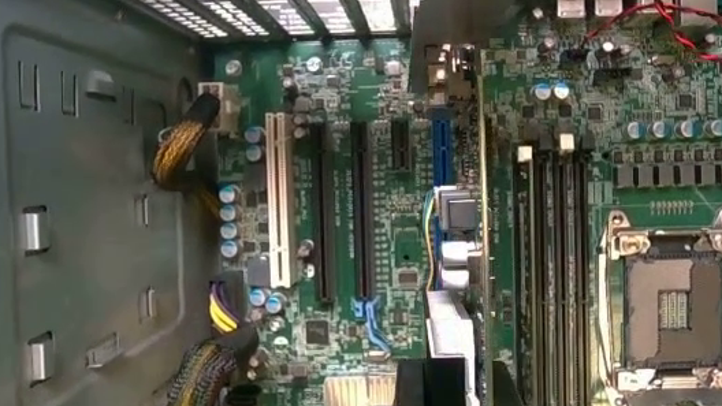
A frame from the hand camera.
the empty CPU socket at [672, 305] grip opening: 5 cm.
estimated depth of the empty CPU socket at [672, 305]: 27 cm.
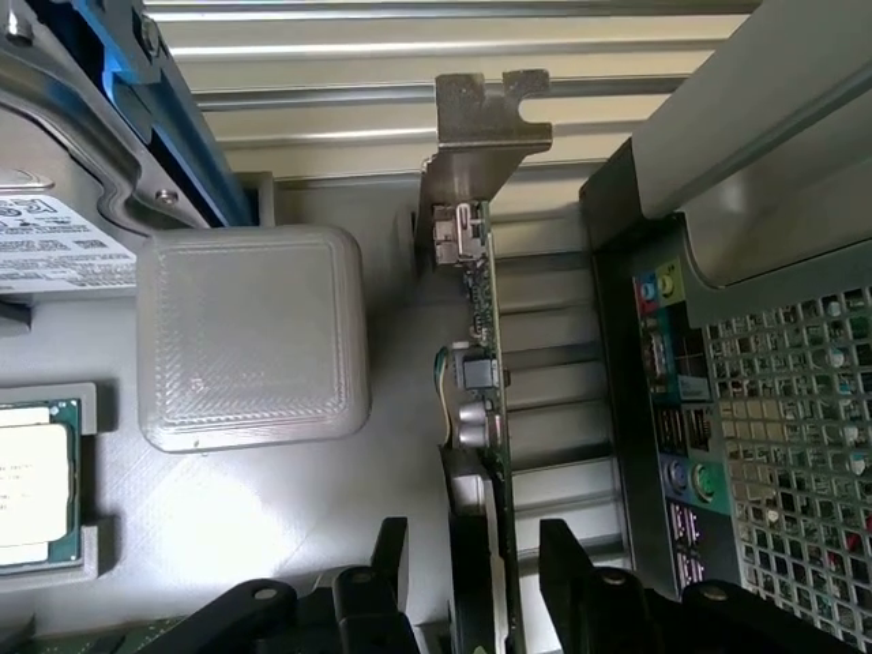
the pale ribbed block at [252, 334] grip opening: 3 cm.
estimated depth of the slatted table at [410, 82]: 23 cm.
